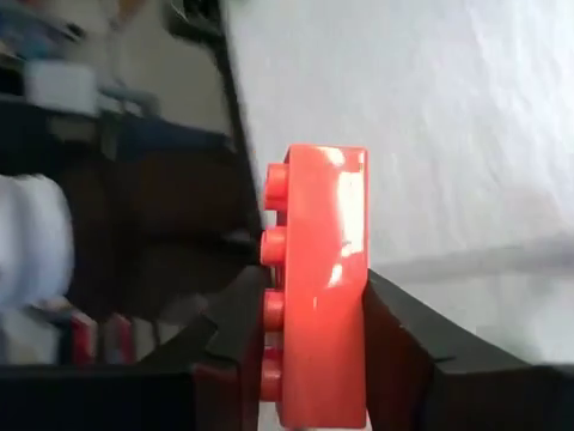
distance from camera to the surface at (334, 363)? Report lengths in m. around 0.086 m
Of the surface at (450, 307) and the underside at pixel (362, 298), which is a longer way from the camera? the surface at (450, 307)
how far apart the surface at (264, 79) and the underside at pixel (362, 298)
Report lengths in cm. around 27.3 cm
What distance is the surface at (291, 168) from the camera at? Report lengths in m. around 0.095 m
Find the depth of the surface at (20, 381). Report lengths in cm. around 3.3 cm
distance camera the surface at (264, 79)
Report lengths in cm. around 32.7 cm
